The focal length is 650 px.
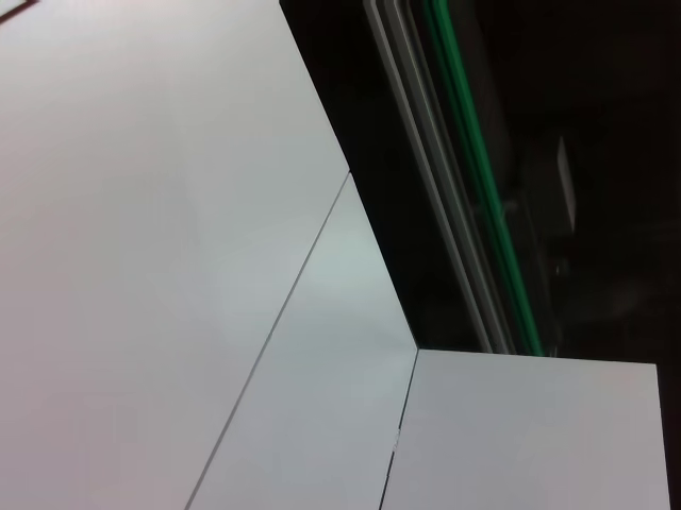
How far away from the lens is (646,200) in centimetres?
246.4

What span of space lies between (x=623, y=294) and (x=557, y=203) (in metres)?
0.569

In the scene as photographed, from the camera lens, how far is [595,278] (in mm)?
2701

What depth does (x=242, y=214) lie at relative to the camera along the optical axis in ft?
1.952

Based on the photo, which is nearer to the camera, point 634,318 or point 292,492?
point 292,492

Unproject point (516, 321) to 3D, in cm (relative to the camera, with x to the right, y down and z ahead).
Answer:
(68.7, 23.9, 244.1)

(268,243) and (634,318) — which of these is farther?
(634,318)

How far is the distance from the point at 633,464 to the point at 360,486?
0.362 metres

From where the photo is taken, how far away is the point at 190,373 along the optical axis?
0.518 meters

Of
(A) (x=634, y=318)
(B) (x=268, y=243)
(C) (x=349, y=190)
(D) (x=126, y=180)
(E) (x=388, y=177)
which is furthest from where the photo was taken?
(A) (x=634, y=318)

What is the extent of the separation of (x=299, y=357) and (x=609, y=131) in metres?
2.037

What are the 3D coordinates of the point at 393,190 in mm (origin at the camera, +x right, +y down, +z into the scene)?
(193, -217, 2082)

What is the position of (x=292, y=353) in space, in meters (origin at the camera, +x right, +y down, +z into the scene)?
(-0.042, 0.098, 0.662)

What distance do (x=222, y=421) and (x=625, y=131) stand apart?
2.193 metres

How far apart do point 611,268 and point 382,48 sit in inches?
59.74

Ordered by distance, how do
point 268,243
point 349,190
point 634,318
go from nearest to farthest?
point 268,243
point 349,190
point 634,318

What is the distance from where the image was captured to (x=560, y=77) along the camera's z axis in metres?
2.270

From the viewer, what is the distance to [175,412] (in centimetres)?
49.9

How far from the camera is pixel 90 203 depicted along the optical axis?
43.8 cm

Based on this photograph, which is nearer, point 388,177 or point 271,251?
point 271,251

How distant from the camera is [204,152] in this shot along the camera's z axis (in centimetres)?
55.3

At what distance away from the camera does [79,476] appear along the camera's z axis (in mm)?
417

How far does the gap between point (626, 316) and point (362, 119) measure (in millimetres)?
1557
